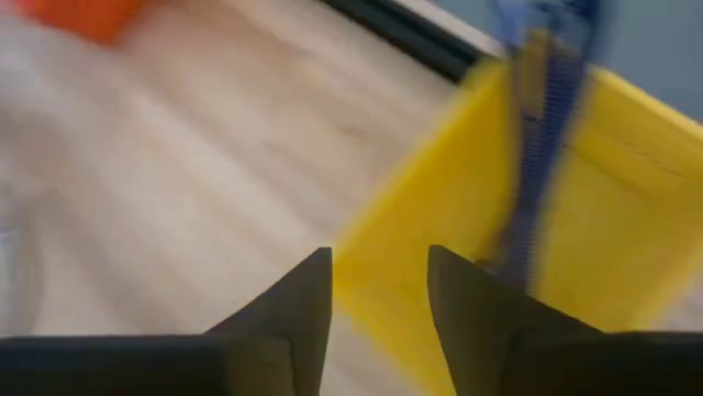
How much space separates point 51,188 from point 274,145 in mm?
201

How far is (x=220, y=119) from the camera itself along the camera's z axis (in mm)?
272

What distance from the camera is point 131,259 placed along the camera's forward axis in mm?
269

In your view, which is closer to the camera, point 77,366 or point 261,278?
point 77,366

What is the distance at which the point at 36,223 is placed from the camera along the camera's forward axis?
293 millimetres

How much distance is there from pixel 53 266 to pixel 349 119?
26.4 cm

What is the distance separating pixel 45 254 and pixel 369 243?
281mm

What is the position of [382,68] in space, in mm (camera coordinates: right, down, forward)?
(23, -93, 251)

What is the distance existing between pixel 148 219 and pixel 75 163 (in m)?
0.09

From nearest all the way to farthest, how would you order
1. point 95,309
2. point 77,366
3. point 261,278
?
point 77,366 < point 261,278 < point 95,309

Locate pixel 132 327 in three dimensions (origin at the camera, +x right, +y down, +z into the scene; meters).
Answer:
(-0.159, 0.093, 0.259)

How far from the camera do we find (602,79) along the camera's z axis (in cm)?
15.1

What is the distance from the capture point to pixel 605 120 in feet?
0.55

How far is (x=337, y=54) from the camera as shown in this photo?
0.852 ft

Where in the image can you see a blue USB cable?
[540, 143]

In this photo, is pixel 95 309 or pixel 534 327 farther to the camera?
pixel 95 309

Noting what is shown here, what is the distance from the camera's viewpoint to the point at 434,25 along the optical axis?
23.3cm

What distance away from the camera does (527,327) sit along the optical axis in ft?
0.20
